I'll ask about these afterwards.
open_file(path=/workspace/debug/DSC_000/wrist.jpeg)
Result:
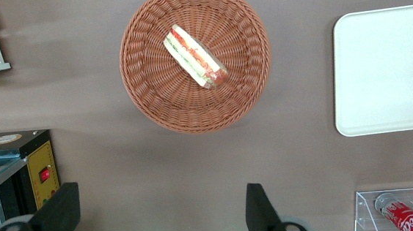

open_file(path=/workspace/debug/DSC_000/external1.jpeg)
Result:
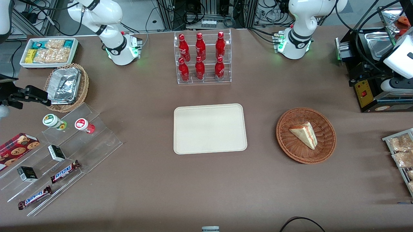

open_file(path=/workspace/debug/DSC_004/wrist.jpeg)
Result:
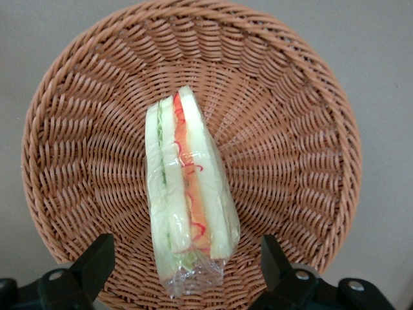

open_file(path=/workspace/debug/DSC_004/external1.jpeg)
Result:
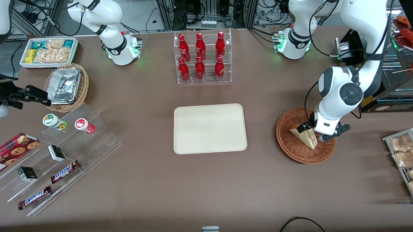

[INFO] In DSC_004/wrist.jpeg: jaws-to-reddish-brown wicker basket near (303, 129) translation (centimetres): 10.2 to the right, 6.7 up and 8.2 forward
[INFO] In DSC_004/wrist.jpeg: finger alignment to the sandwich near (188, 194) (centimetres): 0.1 to the left and 2.7 up
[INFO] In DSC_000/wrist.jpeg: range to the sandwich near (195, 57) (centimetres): 51.0
